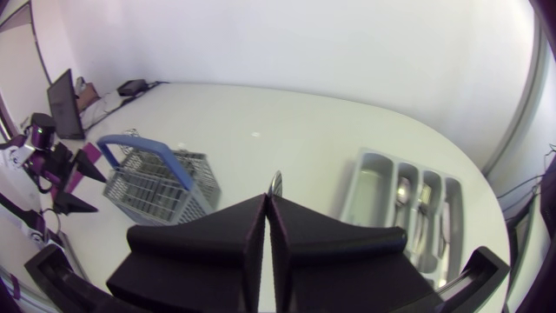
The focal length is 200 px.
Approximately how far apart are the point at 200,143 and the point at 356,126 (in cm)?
46.4

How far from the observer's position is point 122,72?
1100 millimetres

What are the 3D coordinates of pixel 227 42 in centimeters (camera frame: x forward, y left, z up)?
(68.7, 16.8, 41.0)

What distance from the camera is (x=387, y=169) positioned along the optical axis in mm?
374

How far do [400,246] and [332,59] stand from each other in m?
0.66

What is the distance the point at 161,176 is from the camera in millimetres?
318

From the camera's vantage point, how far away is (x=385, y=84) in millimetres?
563

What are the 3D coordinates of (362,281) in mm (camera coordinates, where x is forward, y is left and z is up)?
(35, -22, -32)

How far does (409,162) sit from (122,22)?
148.8cm

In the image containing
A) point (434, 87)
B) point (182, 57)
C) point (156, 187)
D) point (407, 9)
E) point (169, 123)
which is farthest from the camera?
point (182, 57)

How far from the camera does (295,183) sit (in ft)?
1.39

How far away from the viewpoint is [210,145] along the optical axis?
0.55m

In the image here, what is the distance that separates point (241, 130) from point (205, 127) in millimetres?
128

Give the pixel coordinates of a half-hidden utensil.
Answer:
(277, 181)

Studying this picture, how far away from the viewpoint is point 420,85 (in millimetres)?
500

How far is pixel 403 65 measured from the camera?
489 mm

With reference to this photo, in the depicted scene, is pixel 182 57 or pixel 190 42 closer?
pixel 190 42

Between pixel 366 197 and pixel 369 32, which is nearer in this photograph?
pixel 366 197
